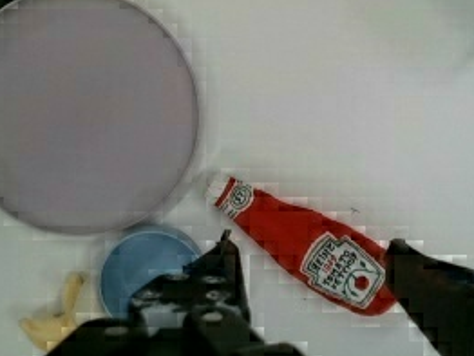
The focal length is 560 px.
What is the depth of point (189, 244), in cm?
54.3
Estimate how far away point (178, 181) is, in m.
0.542
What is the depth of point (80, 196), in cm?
53.1
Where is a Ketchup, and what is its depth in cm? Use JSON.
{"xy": [308, 248], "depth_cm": 54.7}
